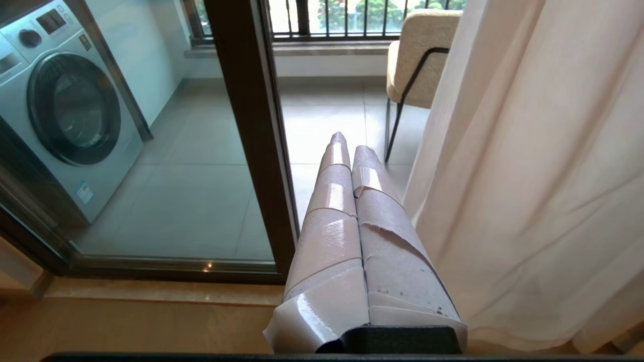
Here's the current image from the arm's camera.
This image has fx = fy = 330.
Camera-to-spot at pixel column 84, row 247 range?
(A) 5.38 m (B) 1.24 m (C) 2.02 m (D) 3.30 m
B
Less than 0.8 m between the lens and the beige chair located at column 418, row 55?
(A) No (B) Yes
A
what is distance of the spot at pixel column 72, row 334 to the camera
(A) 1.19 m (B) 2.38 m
A
